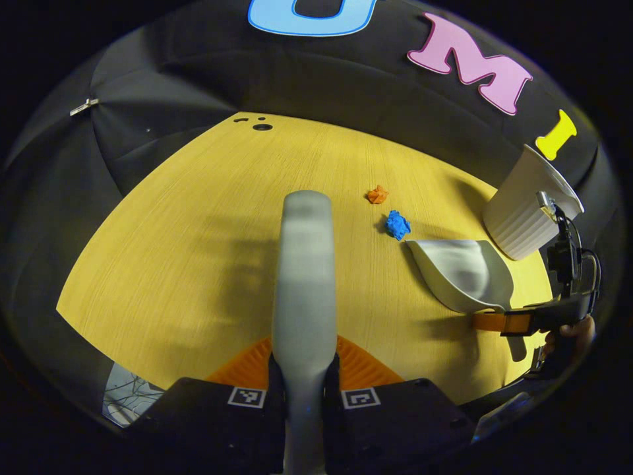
### Tell me how far into the scene the small broom near (x=306, y=264) sits, measured from the camera. [centimetres]
The depth is 12.4 cm.

### At what distance from the camera does the point at (x=259, y=188) appear (centimetres)?
33.3 cm from the camera.

### Work out how far the point at (x=122, y=208) is from the camera's viewpoint. [centimetres]
Its depth is about 25.2 cm.

### The point at (x=134, y=245) — depth (centimetres)?
Somewhere near 22.2 cm.

